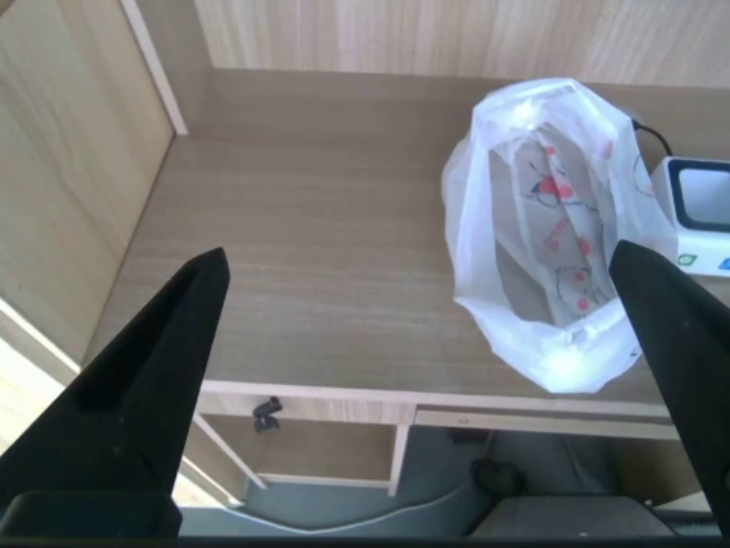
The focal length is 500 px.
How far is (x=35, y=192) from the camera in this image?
1.271ft

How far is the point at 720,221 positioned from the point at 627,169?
9.7 centimetres

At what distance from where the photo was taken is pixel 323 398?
458 mm

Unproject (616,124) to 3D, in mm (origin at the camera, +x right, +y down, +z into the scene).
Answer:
(258, -154, 523)

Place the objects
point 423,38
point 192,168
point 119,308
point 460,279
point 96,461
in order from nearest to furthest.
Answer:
point 96,461 < point 460,279 < point 119,308 < point 192,168 < point 423,38

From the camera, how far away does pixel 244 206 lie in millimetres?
560

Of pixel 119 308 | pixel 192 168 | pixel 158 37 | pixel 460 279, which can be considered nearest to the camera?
pixel 460 279

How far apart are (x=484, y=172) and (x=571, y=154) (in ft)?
0.535

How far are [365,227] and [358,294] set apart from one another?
8.5 cm

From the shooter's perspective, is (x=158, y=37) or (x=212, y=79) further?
(x=212, y=79)

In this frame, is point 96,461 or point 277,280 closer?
point 96,461

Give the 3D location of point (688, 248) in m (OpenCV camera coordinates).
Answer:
(0.309, -0.024, 0.484)

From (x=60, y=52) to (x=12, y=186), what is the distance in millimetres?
122

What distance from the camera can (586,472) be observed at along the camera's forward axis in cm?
103.9

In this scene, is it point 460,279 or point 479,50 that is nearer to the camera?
point 460,279

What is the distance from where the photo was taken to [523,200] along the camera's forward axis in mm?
562

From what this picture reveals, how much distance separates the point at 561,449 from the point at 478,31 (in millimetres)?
844

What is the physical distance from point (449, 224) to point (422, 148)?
0.175 m

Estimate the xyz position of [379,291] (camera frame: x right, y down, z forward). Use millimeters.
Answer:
(13, 18, 499)

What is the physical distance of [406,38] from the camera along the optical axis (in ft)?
2.126

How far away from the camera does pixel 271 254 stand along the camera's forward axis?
0.523 meters

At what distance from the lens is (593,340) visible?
0.363 metres

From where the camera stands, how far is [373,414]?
1.769 ft
